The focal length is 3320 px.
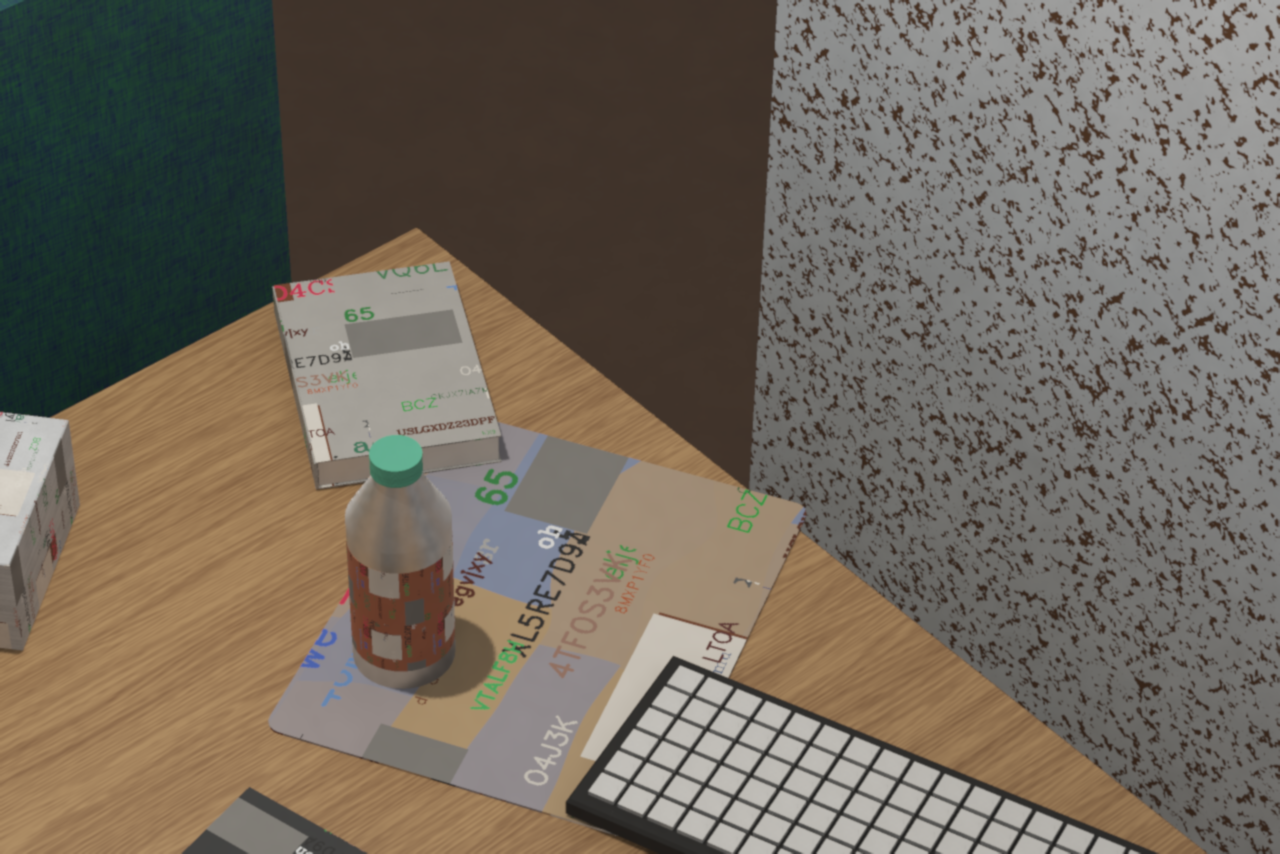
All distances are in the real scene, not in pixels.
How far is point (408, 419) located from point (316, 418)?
0.190 feet

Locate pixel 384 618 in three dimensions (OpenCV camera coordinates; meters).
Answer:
(-0.148, 0.111, 1.918)

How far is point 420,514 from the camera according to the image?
1.880m

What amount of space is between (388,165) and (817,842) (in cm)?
175.7

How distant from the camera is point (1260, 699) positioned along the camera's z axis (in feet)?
7.739

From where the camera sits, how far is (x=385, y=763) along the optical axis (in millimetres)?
1915

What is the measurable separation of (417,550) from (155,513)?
0.252 meters

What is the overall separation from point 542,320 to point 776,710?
1431mm

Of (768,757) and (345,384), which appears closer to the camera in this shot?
(768,757)

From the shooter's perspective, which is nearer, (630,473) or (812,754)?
(812,754)

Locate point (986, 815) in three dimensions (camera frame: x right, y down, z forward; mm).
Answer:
(195, 219, 1874)

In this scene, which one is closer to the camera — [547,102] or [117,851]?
[117,851]

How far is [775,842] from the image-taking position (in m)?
1.857

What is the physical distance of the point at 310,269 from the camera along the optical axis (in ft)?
11.065

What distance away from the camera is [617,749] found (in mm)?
1908

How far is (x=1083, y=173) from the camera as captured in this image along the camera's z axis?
7.378 ft

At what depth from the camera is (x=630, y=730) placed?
191.8cm

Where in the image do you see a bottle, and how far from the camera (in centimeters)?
[400, 570], 189.0 centimeters
